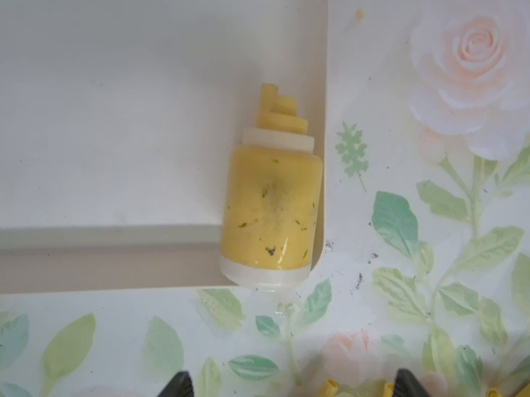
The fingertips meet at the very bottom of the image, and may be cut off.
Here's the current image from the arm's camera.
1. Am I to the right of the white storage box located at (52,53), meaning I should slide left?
Yes
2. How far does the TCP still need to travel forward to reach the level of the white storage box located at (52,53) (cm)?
16.4
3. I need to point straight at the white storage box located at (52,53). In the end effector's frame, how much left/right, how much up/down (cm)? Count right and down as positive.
-15.1, -6.9
